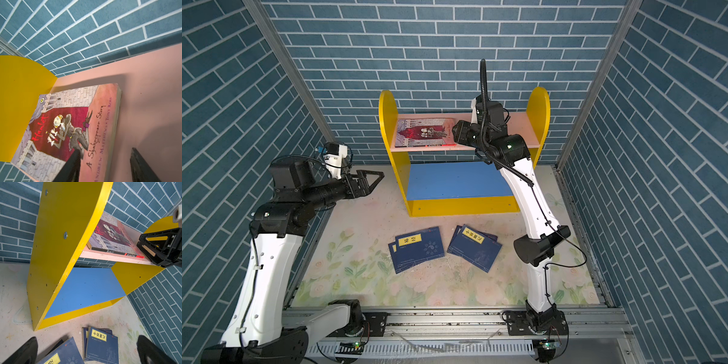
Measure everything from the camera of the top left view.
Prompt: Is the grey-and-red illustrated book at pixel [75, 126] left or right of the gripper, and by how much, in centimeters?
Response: left: 3.8

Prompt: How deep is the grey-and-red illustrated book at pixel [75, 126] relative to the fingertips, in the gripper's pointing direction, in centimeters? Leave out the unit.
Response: 5.1

